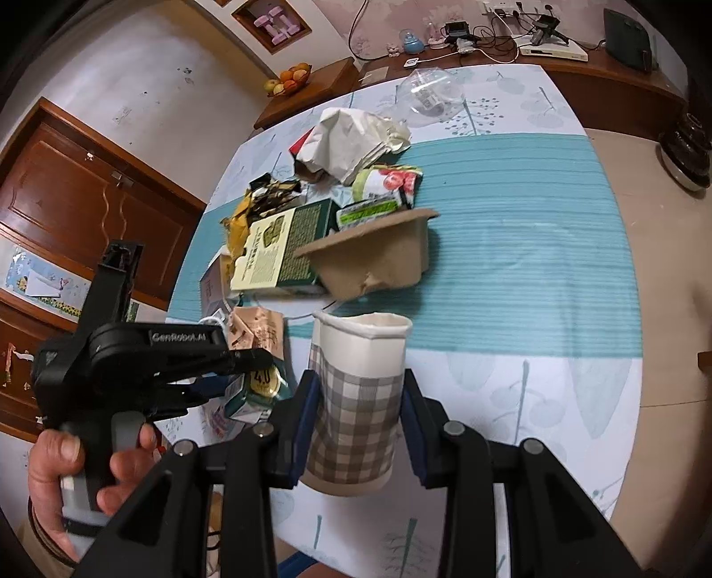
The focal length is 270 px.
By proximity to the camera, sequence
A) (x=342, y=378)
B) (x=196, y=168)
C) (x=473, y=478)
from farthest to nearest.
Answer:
(x=196, y=168) → (x=342, y=378) → (x=473, y=478)

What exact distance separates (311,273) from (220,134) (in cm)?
253.9

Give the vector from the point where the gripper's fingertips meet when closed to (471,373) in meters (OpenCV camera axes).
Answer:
(0.078, 0.010, 0.044)

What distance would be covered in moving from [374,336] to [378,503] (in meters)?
0.15

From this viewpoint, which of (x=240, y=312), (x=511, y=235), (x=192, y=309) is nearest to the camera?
(x=511, y=235)

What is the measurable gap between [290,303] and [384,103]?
1.065ft

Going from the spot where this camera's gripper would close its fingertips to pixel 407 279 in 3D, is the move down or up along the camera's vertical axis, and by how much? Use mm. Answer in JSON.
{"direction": "up", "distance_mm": 53}

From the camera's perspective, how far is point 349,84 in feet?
3.15

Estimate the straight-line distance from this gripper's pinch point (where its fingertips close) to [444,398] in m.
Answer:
0.08

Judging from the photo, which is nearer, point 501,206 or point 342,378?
point 342,378

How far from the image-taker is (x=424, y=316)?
0.20 m

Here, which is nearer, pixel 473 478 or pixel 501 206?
pixel 473 478

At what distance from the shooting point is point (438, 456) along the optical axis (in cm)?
7.1

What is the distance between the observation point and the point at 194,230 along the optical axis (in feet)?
6.33

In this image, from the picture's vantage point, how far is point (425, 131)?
0.27 meters

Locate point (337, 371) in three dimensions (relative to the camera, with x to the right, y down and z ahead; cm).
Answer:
(-0.8, 2.7, 10.8)

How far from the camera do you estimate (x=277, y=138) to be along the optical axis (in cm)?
44.5

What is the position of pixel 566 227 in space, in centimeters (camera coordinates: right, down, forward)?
(16.8, -6.3, 16.4)

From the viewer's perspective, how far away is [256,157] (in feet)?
1.50

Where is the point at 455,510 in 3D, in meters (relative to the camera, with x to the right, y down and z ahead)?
(0.023, 0.048, 0.048)

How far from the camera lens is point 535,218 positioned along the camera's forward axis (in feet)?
0.59

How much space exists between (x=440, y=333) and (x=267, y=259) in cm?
18.6

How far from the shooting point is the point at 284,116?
1.03m

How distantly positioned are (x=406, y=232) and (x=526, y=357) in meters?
0.12

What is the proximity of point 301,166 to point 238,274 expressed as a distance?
154 mm

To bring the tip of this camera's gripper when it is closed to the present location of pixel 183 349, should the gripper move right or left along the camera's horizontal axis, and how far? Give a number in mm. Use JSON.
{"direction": "left", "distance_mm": 95}

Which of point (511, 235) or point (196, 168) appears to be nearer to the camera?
point (511, 235)
